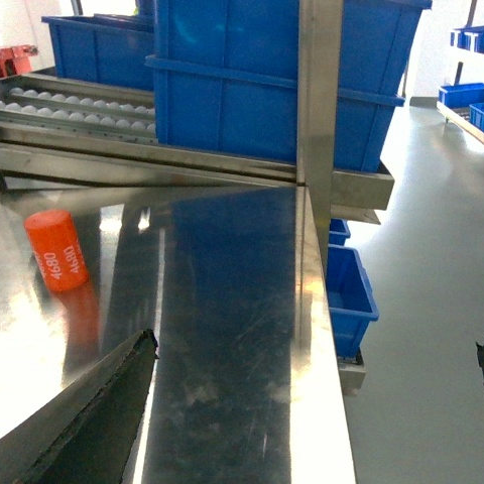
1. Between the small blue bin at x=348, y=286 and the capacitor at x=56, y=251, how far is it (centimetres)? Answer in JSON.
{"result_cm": 102.2}
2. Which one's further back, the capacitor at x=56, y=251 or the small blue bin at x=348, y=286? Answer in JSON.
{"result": "small blue bin"}
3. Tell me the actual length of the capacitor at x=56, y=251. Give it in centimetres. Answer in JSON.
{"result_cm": 9.3}
